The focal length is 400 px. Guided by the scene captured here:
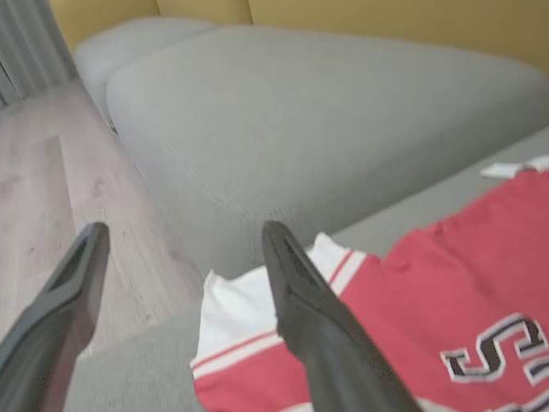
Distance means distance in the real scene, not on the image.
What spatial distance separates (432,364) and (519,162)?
27.4 centimetres

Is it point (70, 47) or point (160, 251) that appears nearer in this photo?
point (160, 251)

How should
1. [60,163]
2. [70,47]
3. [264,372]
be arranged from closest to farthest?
[264,372] < [60,163] < [70,47]

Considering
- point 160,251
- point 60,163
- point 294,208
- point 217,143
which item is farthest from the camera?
point 60,163

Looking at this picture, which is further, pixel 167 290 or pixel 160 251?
pixel 160 251

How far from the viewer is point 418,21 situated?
86.3cm

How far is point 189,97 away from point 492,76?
512 mm

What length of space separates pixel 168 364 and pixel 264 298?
0.09 metres

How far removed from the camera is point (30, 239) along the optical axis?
3.696 feet

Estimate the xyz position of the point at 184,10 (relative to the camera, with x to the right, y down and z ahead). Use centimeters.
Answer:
(-45.1, -99.3, 193.8)

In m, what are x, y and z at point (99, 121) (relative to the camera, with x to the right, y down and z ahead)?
(-0.906, -0.448, 1.924)

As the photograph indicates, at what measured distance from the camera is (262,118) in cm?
63.2

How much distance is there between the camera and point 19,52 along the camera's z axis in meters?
2.71

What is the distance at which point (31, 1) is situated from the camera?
8.595ft

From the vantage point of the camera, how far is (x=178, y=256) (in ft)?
3.12

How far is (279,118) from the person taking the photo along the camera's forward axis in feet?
2.03

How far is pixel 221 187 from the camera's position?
541mm

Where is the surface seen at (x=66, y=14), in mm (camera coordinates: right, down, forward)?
(-1232, -1166, 2145)

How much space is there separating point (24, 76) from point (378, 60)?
3073mm

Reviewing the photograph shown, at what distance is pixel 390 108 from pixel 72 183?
1228mm

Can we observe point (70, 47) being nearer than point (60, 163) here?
No

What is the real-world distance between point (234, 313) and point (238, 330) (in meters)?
0.02

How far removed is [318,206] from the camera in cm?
49.6
